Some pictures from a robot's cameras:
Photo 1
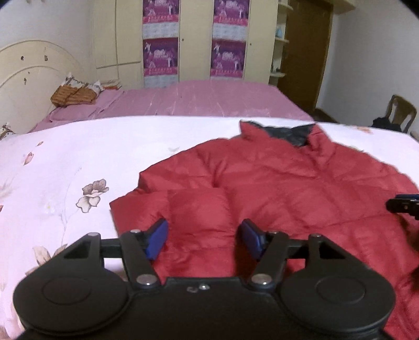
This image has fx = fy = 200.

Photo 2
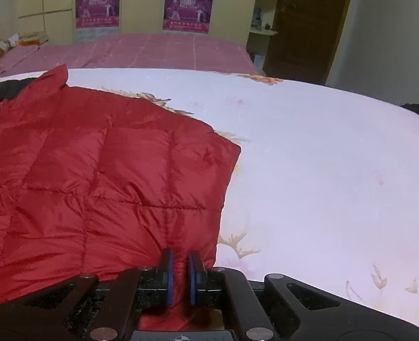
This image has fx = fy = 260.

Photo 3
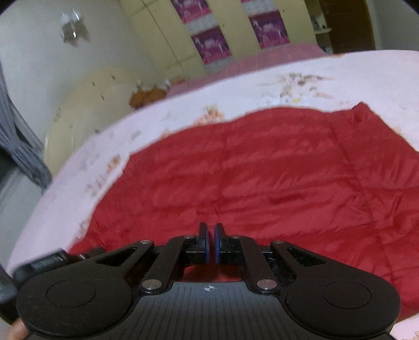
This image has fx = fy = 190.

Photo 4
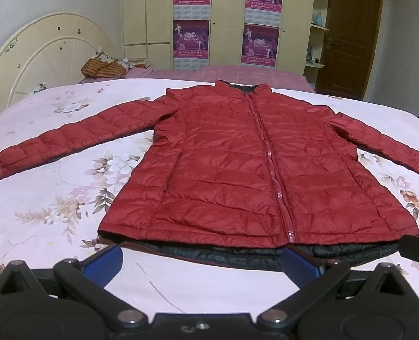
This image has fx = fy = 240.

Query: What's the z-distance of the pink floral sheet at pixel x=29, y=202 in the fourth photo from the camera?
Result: 30.1 cm.
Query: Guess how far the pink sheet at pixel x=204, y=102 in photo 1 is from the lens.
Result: Somewhere near 111.8 cm.
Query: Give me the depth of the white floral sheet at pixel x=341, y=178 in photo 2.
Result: That's 24.5 cm.
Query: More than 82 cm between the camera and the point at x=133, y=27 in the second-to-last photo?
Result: yes
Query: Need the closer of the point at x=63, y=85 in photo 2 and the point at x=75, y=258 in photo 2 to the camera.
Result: Looks like the point at x=75, y=258 in photo 2.
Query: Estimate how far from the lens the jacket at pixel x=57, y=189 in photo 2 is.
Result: Estimated at 15.6 cm.
